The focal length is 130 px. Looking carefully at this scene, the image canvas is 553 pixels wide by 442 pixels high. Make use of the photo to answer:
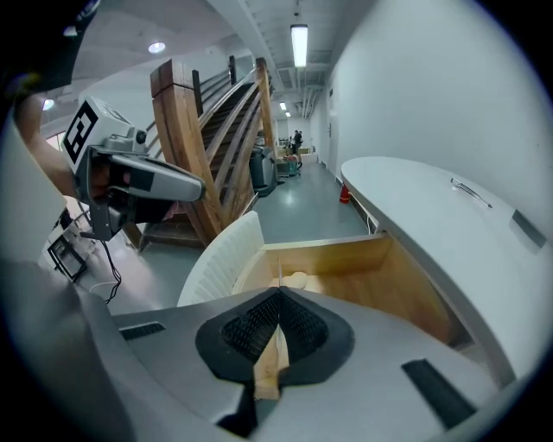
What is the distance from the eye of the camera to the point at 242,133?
3.698ft

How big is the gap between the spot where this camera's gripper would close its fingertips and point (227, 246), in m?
0.096

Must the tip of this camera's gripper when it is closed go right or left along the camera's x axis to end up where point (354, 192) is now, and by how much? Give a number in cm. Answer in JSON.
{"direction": "right", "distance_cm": 7.7}

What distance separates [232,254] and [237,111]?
1.366 metres

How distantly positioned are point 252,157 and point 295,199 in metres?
0.861

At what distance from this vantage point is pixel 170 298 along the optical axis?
2.417ft

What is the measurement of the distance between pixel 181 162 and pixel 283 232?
1.046 m

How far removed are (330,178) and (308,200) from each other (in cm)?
121.7

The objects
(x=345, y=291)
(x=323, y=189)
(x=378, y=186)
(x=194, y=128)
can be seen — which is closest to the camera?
(x=378, y=186)

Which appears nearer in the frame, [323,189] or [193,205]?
[193,205]

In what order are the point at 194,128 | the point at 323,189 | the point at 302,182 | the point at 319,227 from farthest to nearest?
1. the point at 302,182
2. the point at 323,189
3. the point at 319,227
4. the point at 194,128

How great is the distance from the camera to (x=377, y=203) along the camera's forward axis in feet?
0.277

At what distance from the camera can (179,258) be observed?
41.18 inches

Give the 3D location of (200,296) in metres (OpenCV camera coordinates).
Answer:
(-0.083, 0.075, 0.111)

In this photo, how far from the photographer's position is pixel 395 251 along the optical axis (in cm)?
22.1

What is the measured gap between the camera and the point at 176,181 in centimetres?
10.6

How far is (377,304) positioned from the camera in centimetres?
21.0

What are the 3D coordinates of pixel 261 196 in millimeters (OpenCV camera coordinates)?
(-315, -431, 2059)

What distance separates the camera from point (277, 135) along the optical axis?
409.7 centimetres

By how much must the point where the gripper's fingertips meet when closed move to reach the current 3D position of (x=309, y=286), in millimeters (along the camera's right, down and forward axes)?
(70, 86, 162)

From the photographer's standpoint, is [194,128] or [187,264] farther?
[187,264]

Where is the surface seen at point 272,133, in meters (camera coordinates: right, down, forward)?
(-0.154, -1.646, 2.113)

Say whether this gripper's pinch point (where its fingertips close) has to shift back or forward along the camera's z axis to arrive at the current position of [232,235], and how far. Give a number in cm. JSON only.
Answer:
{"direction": "forward", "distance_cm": 7.5}

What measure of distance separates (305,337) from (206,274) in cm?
12.0

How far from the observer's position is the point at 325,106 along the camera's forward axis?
106.79 inches

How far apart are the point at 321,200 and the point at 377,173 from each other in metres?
1.754

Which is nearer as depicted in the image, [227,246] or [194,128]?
[227,246]
